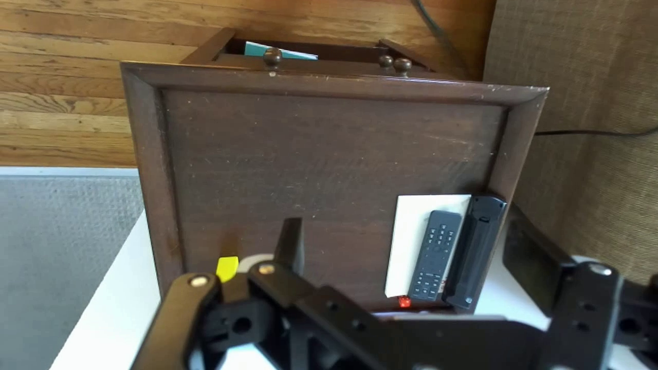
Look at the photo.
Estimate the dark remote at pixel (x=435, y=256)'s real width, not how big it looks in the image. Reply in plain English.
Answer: The span of the dark remote at pixel (x=435, y=256) from edge to edge is 4.9 cm.
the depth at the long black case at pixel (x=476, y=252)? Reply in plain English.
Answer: Looking through the camera, the long black case at pixel (x=476, y=252) is about 53.8 cm away.
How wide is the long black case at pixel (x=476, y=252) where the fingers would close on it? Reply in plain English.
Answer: The real-world width of the long black case at pixel (x=476, y=252) is close to 4.9 cm.
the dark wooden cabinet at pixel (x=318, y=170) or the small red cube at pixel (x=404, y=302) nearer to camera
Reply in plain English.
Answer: In this photo, of the dark wooden cabinet at pixel (x=318, y=170) and the small red cube at pixel (x=404, y=302), the one closer to the camera is the dark wooden cabinet.
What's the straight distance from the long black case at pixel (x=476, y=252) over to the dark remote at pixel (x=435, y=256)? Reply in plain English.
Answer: Straight-line distance, the long black case at pixel (x=476, y=252) to the dark remote at pixel (x=435, y=256): 5.7 cm.
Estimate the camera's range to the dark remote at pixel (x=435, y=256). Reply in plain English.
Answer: Looking through the camera, the dark remote at pixel (x=435, y=256) is about 55.5 cm away.
